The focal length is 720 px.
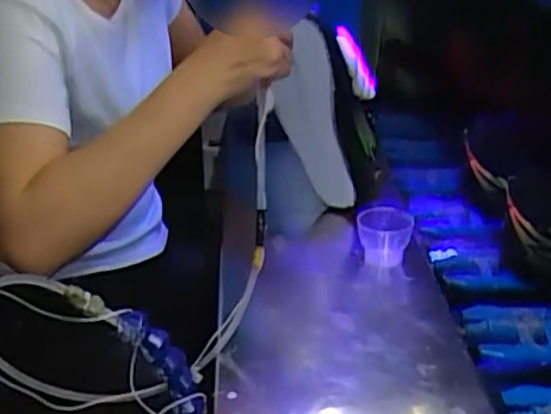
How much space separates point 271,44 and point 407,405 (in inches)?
14.66

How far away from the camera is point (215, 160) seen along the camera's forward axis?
53.18 inches

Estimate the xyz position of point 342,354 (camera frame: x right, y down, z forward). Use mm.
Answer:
(65, 142, 685)

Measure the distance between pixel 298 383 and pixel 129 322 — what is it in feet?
0.682

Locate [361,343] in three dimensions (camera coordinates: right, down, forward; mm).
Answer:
(85, 133, 700)

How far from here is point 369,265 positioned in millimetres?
841

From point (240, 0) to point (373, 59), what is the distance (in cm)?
50.5

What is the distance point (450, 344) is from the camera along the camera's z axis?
0.682 m

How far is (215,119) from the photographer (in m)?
1.230

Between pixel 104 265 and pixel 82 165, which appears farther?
pixel 104 265

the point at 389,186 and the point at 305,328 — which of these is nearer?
the point at 305,328

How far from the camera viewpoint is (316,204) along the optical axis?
0.974 metres

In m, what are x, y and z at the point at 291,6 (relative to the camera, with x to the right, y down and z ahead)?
(0.028, -0.347, 1.258)

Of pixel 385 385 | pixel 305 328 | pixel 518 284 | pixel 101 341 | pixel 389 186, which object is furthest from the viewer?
pixel 389 186

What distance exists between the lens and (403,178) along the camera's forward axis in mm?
1189

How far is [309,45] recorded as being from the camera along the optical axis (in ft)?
2.697

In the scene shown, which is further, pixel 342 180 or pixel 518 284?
pixel 342 180

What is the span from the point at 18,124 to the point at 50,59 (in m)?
0.069

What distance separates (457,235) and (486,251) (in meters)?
0.080

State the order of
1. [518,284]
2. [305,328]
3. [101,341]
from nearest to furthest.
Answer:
[305,328]
[518,284]
[101,341]

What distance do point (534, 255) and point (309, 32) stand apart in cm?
36.2

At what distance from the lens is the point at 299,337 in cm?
71.7

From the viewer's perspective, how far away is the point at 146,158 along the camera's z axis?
0.652 metres
